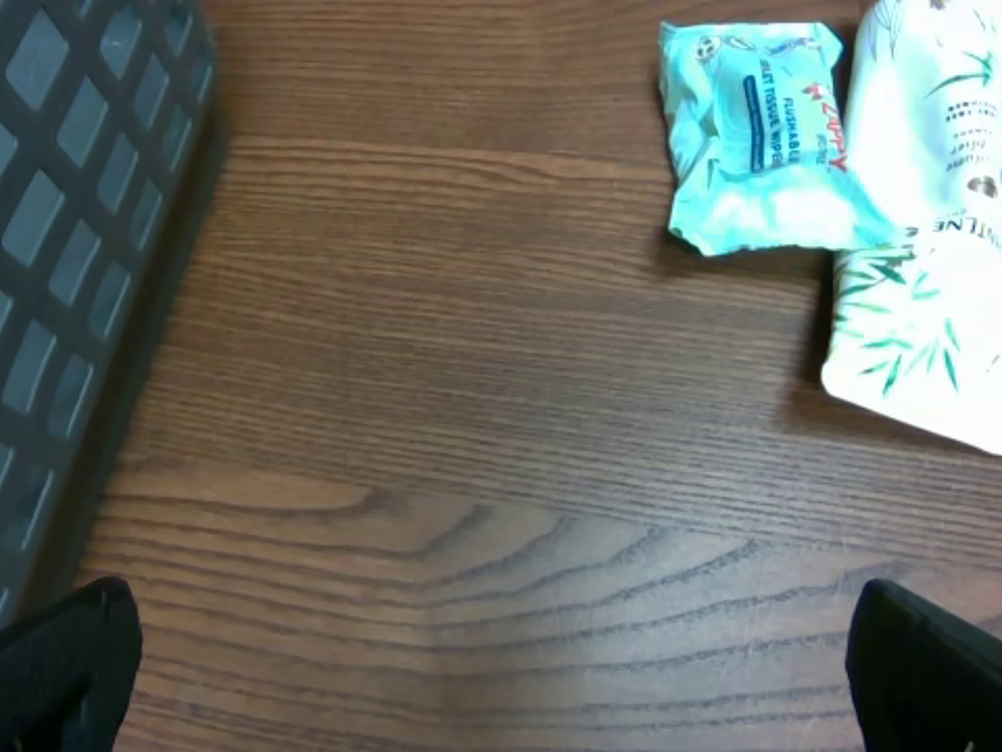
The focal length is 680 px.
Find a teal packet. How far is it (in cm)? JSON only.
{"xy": [769, 195], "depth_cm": 24.9}
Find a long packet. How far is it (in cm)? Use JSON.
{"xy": [919, 364], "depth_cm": 22.5}
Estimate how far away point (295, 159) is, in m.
0.319
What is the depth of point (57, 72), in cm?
19.0
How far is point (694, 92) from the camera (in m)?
0.281
